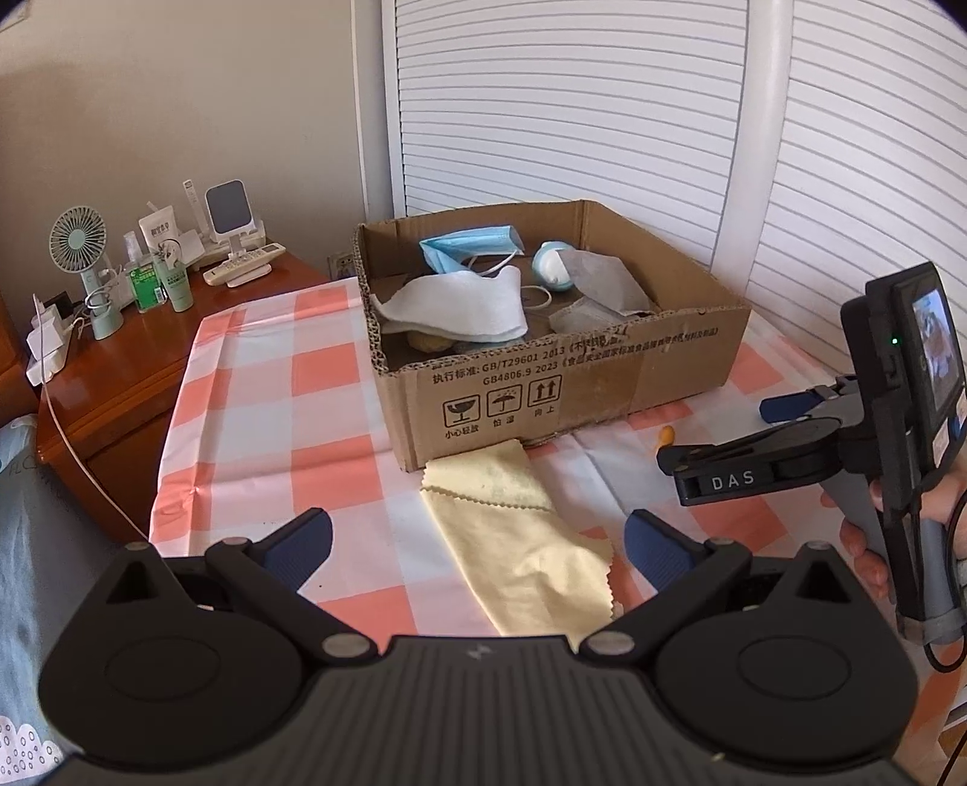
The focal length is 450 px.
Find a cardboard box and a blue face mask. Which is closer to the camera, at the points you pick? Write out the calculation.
Cardboard box: at (538, 389), depth ≈ 25.0 cm
Blue face mask: at (445, 252), depth ≈ 39.7 cm
Compare the depths: 25.0 < 39.7
Closer to the camera: cardboard box
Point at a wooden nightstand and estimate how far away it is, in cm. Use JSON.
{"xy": [115, 391], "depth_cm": 42.1}
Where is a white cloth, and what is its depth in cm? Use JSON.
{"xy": [461, 306], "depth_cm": 32.4}
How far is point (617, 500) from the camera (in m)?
0.250
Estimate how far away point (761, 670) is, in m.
0.047
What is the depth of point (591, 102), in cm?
51.5
